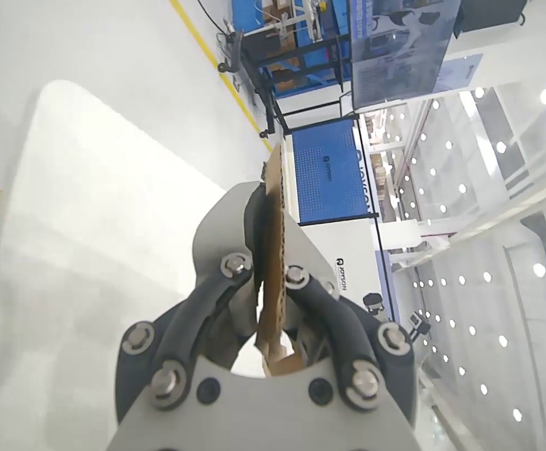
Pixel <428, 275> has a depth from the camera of 6246 millimetres.
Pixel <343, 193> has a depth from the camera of 3665 millimetres.
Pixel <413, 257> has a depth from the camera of 5565 millimetres.
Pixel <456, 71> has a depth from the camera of 2985 millimetres.
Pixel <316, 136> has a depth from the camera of 3996 millimetres.
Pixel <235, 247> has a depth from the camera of 99 millimetres.
